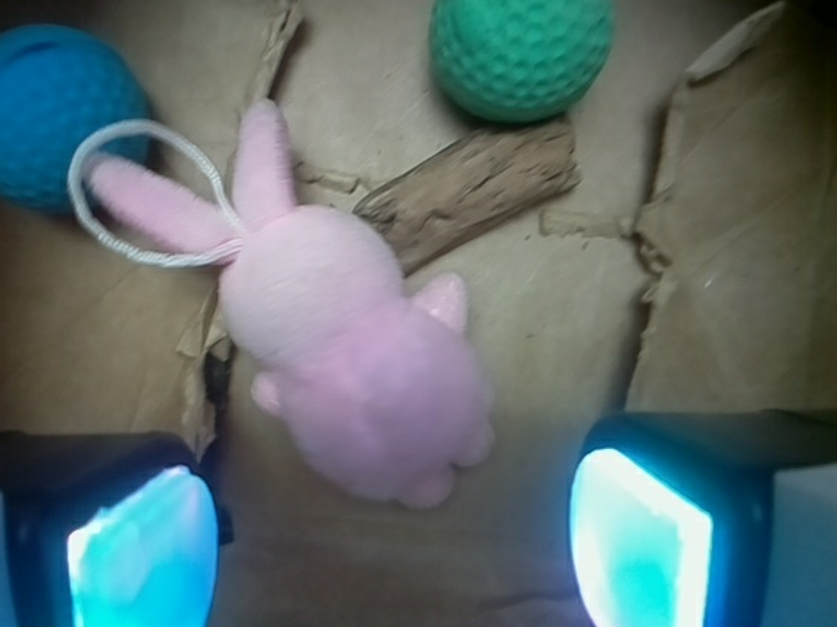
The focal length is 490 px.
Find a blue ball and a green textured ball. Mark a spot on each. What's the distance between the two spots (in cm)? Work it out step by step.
Blue ball: pixel (44, 86), depth ≈ 9.7 cm
Green textured ball: pixel (522, 13), depth ≈ 9.1 cm
Gap across the image ≈ 9.9 cm
Depth gap = 9.7 − 9.1 = 0.6 cm
Distance = √(gap across the image² + depth gap²) = √(9.9² + 0.6²) = 9.9 cm
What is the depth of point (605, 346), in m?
0.127
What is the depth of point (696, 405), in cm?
12.2
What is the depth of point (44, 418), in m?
0.128
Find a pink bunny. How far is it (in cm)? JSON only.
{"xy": [375, 381], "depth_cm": 9.1}
